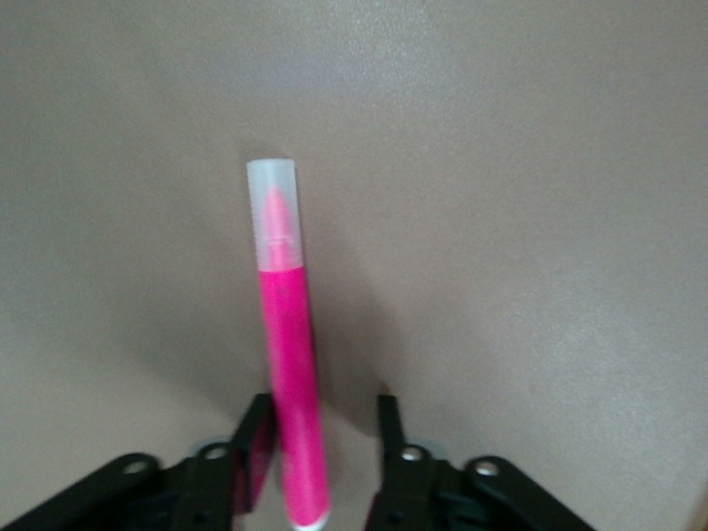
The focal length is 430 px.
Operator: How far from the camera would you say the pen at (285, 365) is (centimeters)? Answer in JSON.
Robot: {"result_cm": 13.7}
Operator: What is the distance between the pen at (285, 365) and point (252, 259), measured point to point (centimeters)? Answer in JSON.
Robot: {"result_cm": 3.7}
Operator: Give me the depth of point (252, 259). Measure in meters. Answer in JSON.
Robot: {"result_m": 0.144}
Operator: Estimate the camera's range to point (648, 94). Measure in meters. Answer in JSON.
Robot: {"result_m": 0.133}
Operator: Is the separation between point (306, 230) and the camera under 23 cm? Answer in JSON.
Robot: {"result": true}
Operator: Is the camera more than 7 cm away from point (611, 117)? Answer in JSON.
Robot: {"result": true}
